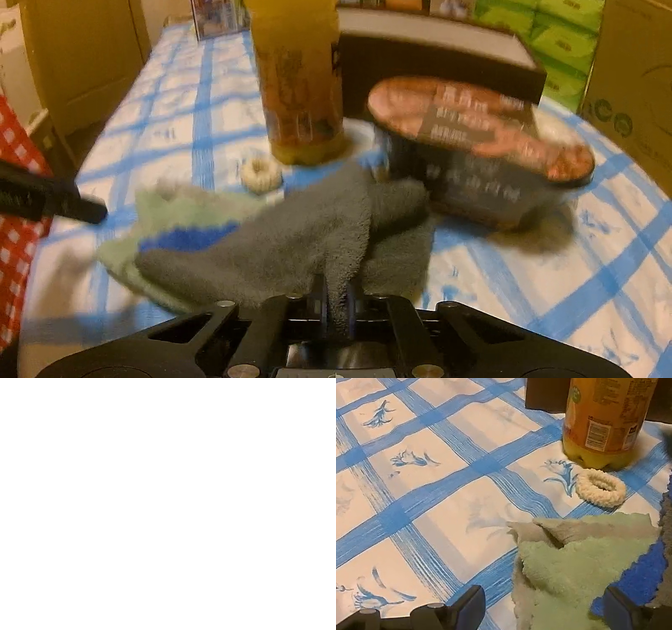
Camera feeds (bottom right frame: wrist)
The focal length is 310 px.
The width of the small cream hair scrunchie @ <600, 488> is 0.05 m.
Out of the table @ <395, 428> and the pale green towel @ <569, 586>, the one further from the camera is the table.
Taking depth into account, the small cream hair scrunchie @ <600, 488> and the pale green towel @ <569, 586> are 0.13 m apart.
